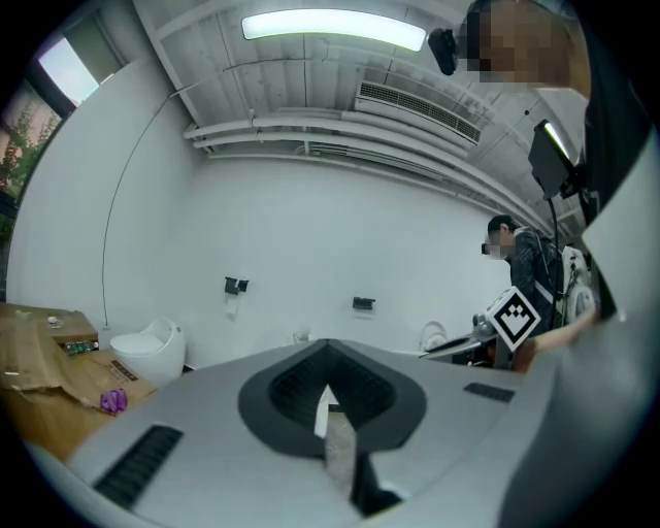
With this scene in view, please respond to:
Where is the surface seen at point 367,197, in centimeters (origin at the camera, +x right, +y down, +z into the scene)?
(42.4, -72.7, 159.9)

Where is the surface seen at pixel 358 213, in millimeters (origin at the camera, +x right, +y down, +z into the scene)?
(304, -514, 1544)

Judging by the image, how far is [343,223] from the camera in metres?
1.508

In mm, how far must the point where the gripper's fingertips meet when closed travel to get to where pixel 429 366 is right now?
64

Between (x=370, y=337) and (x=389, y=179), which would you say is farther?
(x=389, y=179)

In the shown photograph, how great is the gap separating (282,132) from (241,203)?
0.858m

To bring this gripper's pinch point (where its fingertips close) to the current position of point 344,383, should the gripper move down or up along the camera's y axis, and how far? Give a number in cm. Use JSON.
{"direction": "down", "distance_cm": 2.2}

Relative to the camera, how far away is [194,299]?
1.238 m

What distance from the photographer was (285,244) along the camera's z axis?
1418 mm

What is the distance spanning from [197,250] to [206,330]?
2.690 feet

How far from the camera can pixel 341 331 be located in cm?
129.6

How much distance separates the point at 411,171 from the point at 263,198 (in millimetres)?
1832

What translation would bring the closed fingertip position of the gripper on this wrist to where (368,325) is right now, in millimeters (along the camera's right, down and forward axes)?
(350, 501, 1212)

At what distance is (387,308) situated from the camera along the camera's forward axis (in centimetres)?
136.3

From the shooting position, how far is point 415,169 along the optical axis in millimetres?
1610

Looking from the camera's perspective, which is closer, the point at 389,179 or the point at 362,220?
the point at 362,220

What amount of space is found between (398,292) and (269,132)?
209.0cm

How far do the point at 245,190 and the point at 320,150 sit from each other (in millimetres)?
948

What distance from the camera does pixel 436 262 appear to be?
1.503 metres

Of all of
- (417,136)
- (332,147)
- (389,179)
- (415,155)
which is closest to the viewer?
(417,136)

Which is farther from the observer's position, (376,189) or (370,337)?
(376,189)

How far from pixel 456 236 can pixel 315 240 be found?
1.724 m

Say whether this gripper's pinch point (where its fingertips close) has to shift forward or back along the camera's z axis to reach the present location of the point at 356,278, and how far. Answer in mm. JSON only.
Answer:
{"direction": "forward", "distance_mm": 1291}

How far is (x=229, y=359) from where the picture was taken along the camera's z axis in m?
1.160

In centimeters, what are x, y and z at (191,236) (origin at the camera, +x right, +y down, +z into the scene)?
(-149.7, -29.7, 136.0)

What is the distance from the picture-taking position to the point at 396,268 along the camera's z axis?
1451 millimetres

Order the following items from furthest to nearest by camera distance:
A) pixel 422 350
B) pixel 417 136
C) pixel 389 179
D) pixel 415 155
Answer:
pixel 389 179 → pixel 415 155 → pixel 417 136 → pixel 422 350
